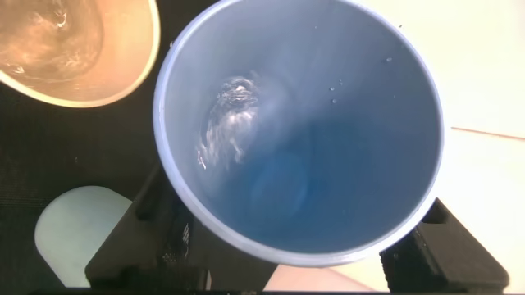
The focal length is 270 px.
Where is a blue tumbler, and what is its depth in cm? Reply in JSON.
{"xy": [299, 130], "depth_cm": 13.3}
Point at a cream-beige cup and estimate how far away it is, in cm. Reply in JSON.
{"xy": [78, 49], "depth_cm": 17.8}
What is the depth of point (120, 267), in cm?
6.3
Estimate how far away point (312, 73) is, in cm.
11.3
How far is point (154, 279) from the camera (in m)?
0.065
